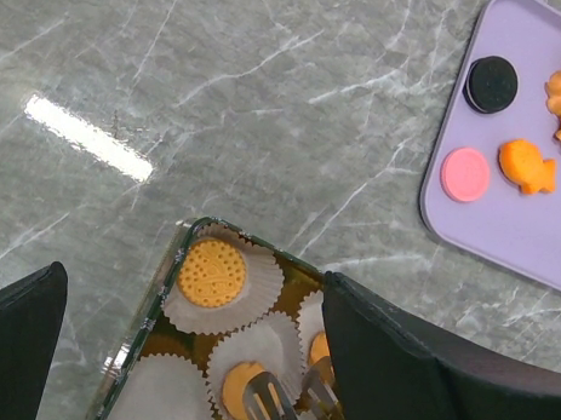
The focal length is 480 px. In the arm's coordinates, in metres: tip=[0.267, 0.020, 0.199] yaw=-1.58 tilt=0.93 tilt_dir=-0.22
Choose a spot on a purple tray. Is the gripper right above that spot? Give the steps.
Purple tray: at (543, 237)
Where the gripper would land: (133, 253)
Gap right in the image ≈ 0.356 m
Gap up in the image ≈ 0.013 m
Image right, in the arm's axes = (cos(yaw), sin(yaw)) = (cos(-1.58), sin(-1.58)) = (-0.009, -1.000)
Image up, in the arm's axes = (-sin(yaw), cos(yaw)) = (1.000, -0.009)
Move = gap right · image right + gap up · image up = 0.356 · (-0.009, -1.000) + 0.013 · (1.000, -0.009) = (0.010, -0.356) m
Goal = tip + move = (0.267, 0.020) + (0.010, -0.356) = (0.277, -0.336) m
Length of the move = √(0.010² + (-0.356)²) = 0.356 m
Lined up (within 0.02 m)? 0.356 ≥ 0.02, so no
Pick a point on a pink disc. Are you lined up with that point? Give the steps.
Pink disc: at (464, 174)
Where the gripper would land: (133, 253)
Gap right in the image ≈ 0.265 m
Gap up in the image ≈ 0.064 m
Image right, in the arm's axes = (cos(yaw), sin(yaw)) = (cos(-1.58), sin(-1.58)) = (-0.009, -1.000)
Image up, in the arm's axes = (-sin(yaw), cos(yaw)) = (1.000, -0.009)
Move = gap right · image right + gap up · image up = 0.265 · (-0.009, -1.000) + 0.064 · (1.000, -0.009) = (0.062, -0.266) m
Goal = tip + move = (0.267, 0.020) + (0.062, -0.266) = (0.329, -0.246) m
Length of the move = √(0.062² + (-0.266)²) = 0.273 m
Lined up (within 0.02 m)? 0.273 ≥ 0.02, so no
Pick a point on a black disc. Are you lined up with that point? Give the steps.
Black disc: at (492, 80)
Where the gripper would land: (133, 253)
Gap right in the image ≈ 0.286 m
Gap up in the image ≈ 0.142 m
Image right, in the arm's axes = (cos(yaw), sin(yaw)) = (cos(-1.58), sin(-1.58)) = (-0.009, -1.000)
Image up, in the arm's axes = (-sin(yaw), cos(yaw)) = (1.000, -0.009)
Move = gap right · image right + gap up · image up = 0.286 · (-0.009, -1.000) + 0.142 · (1.000, -0.009) = (0.139, -0.287) m
Goal = tip + move = (0.267, 0.020) + (0.139, -0.287) = (0.406, -0.267) m
Length of the move = √(0.139² + (-0.287)²) = 0.319 m
Lined up (within 0.02 m)? 0.319 ≥ 0.02, so no
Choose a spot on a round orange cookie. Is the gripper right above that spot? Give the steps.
Round orange cookie: at (211, 277)
Where the gripper would land: (133, 253)
Gap right in the image ≈ 0.052 m
Gap up in the image ≈ -0.017 m
Image right, in the arm's axes = (cos(yaw), sin(yaw)) = (cos(-1.58), sin(-1.58)) = (-0.009, -1.000)
Image up, in the arm's axes = (-sin(yaw), cos(yaw)) = (1.000, -0.009)
Move = gap right · image right + gap up · image up = 0.052 · (-0.009, -1.000) + (-0.017) · (1.000, -0.009) = (-0.017, -0.052) m
Goal = tip + move = (0.267, 0.020) + (-0.017, -0.052) = (0.250, -0.032) m
Length of the move = √((-0.017)² + (-0.052)²) = 0.055 m
Lined up (within 0.02 m)? 0.055 ≥ 0.02, so no
